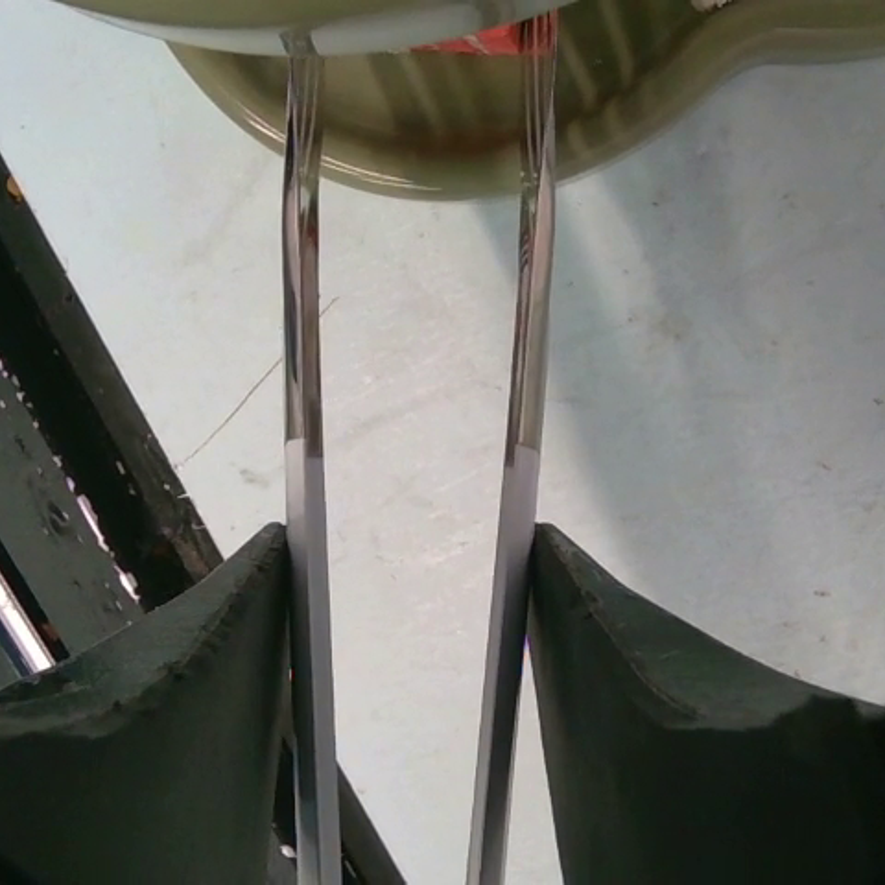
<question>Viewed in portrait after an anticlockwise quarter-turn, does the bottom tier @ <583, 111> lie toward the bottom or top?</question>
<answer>top</answer>
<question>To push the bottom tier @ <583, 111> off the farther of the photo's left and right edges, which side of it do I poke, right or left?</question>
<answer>right</answer>
